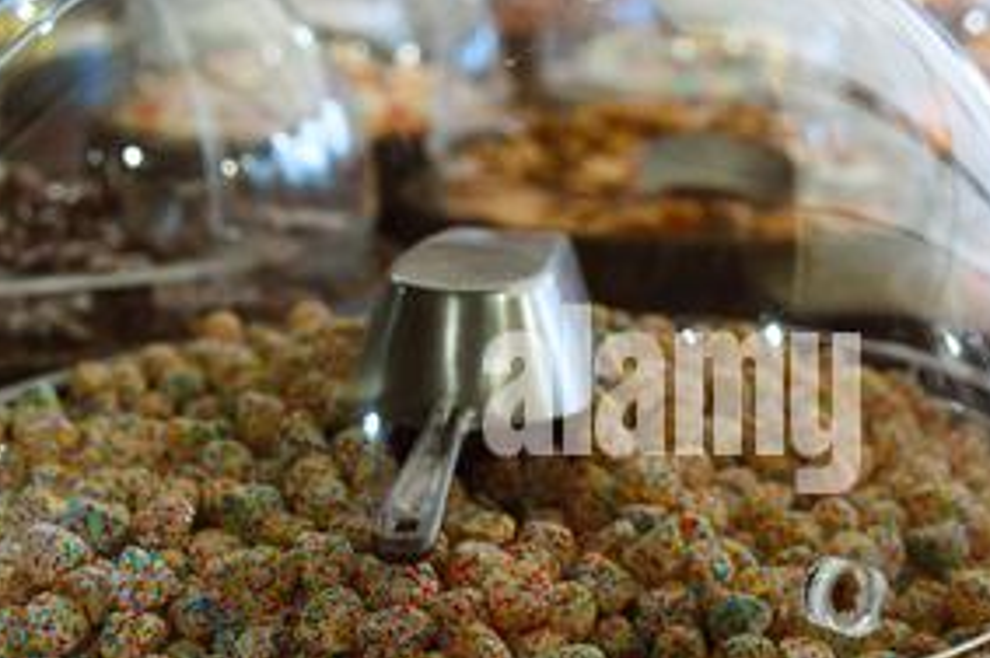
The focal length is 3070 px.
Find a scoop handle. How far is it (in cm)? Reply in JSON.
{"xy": [425, 484], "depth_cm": 121.2}
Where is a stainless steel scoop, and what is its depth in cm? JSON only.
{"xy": [470, 358], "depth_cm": 123.4}
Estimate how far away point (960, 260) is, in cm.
134.0
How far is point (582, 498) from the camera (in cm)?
123.2
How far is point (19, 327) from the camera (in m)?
1.569
